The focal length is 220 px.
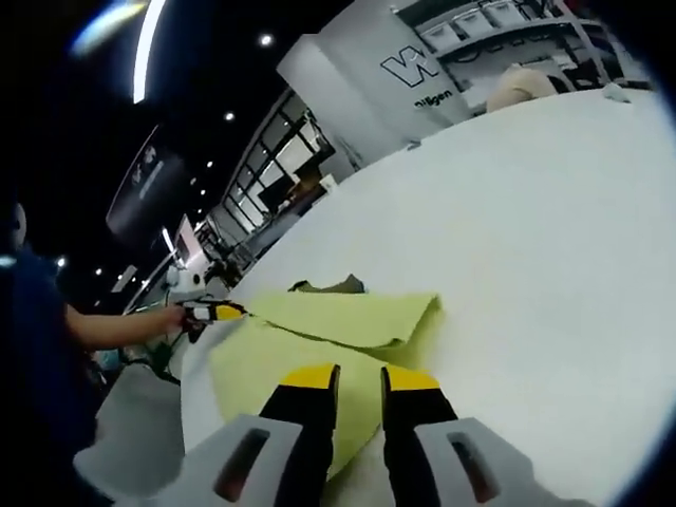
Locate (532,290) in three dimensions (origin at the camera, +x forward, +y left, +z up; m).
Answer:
(0.123, -0.134, -0.020)

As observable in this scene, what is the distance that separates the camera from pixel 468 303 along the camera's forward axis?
16.7 centimetres

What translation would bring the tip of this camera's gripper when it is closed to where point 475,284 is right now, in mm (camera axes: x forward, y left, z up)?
(49, -100, 37)

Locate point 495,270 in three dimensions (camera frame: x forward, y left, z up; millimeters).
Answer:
(168, -129, -6)

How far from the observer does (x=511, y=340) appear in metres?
0.113

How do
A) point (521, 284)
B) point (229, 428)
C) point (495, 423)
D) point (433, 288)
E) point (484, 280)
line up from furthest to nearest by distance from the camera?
point (433, 288) > point (484, 280) > point (521, 284) > point (495, 423) > point (229, 428)

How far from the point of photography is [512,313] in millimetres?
127

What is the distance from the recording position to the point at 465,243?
23.1 cm

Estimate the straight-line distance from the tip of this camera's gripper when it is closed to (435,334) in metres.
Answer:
0.073

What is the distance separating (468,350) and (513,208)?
17.6 centimetres

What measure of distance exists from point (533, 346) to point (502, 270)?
82mm

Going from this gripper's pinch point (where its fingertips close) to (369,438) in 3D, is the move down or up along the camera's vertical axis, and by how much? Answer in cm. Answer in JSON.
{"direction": "down", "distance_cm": 7.2}

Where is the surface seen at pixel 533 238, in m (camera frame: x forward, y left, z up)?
(0.153, -0.168, 0.024)

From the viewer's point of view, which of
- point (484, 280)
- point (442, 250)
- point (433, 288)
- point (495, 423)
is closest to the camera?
point (495, 423)

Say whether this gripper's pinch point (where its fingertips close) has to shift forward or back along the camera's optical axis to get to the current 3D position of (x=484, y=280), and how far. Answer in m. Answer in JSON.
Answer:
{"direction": "forward", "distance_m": 0.044}

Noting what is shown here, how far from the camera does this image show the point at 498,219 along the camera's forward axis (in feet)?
0.697

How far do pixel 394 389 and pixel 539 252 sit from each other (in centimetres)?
16.4

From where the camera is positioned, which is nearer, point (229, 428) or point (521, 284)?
point (229, 428)

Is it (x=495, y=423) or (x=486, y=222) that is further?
(x=486, y=222)

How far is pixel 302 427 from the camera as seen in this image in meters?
0.058

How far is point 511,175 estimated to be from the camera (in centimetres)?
24.6

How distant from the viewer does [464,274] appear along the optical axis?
198mm

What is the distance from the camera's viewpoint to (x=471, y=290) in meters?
0.175

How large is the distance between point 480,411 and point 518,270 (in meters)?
0.116

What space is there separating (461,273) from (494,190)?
0.159 metres

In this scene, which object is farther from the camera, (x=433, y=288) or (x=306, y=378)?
(x=433, y=288)

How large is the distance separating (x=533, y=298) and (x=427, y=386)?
11.0 cm
